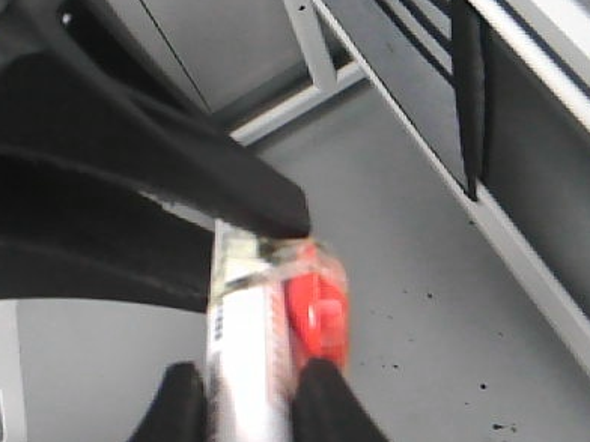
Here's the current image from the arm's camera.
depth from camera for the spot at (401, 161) Along the camera's viewing axis, the spot at (401, 161) is 125 centimeters out.
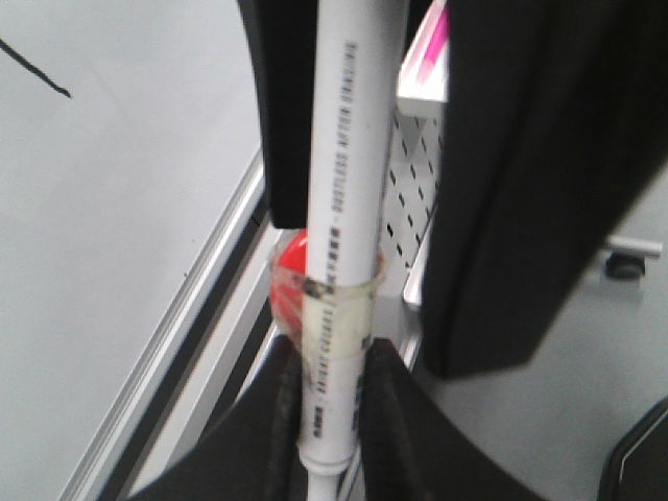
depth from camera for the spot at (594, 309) Along the camera's viewing axis, the spot at (594, 309) is 110 centimeters out.
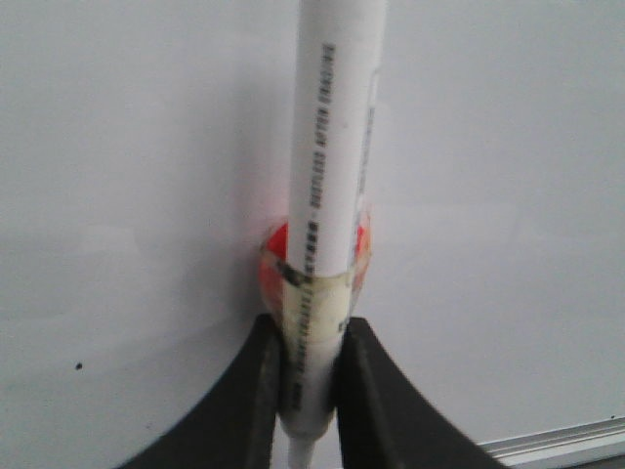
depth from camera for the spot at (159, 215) Along the camera's viewing axis, the spot at (159, 215) is 14 centimeters out.
